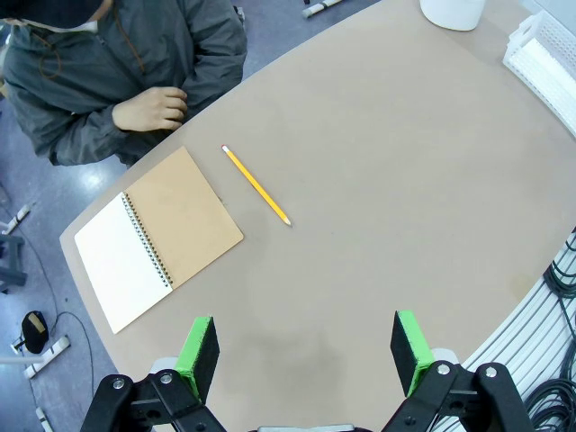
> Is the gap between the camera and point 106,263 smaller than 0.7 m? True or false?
True
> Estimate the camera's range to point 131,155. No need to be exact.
0.69 m
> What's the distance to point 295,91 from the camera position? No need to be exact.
0.54 m
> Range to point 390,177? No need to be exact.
0.48 m
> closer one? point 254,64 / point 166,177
Point 166,177
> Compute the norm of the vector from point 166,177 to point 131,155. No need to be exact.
0.23 m
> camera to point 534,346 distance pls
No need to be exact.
0.48 m
